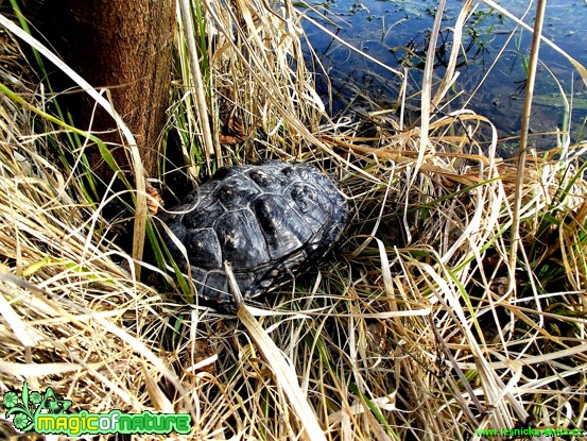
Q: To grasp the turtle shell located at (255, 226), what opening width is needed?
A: Probably around 11.5 centimetres.
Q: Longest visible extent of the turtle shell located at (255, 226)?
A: Roughly 16.5 centimetres at its longest.
